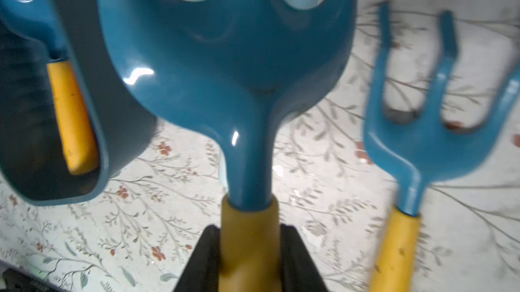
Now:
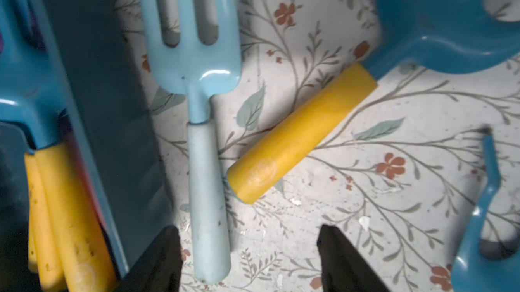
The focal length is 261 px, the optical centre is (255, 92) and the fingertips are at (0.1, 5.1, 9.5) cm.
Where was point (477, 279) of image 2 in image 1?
[383, 141]
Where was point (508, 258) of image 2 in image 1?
[416, 121]
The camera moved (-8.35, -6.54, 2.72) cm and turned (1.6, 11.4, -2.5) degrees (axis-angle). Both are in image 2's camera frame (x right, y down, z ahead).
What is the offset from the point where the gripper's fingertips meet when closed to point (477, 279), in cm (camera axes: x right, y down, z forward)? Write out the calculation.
In image 1: (383, 141)
Lens distortion: small
Without the rotation = (383, 141) rotated by (-1.6, -11.4, 2.5) degrees = (322, 149)
Shift in x = 322 - 477 = -155 px
Pixels from centre = 322 - 255 = 67 px
Depth = (focal length * move right - pixels from centre * move ahead) / shift = (261 * (-8.35) - 67 * 2.72) / (-155) = (-2179.35 - 182.24) / (-155) = -2361.59 / (-155) = 15.2 cm
Right of the camera ≈ 13.0 cm
Down from the camera ≈ 10.2 cm
Offset = (right, down, depth) - fingertips = (13.0, 10.2, 15.2) - (0.1, 5.1, 9.5) = (12.9, 5.1, 5.7) cm
Between the fingers? no
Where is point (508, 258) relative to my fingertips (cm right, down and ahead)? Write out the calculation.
In image 1: (416, 121)
Lens distortion: small
Without the rotation = (416, 121) rotated by (-1.6, -11.4, 2.5) degrees = (350, 131)
Shift in x = 350 - 508 = -158 px
Pixels from centre = 350 - 255 = 95 px
Depth = (focal length * move right - pixels from centre * move ahead) / shift = (261 * (-8.35) - 95 * 2.72) / (-158) = (-2179.35 - 258.4) / (-158) = -2437.75 / (-158) = 15.4 cm
Right of the camera ≈ 15.0 cm
Down from the camera ≈ 9.2 cm
Offset = (right, down, depth) - fingertips = (15.0, 9.2, 15.4) - (0.1, 5.1, 9.5) = (14.9, 4.1, 5.9) cm
Between the fingers? no
